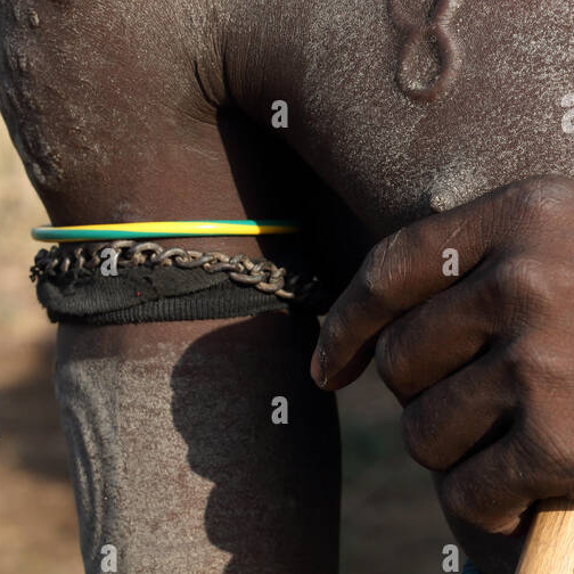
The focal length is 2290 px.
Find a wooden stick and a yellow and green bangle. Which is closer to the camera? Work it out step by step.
Wooden stick: pixel (557, 558), depth ≈ 65.1 cm
Yellow and green bangle: pixel (160, 230), depth ≈ 77.8 cm
Compare the depths: 65.1 < 77.8
Answer: wooden stick
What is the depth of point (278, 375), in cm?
81.0
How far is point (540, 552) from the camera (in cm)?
65.3
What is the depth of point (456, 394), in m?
0.660
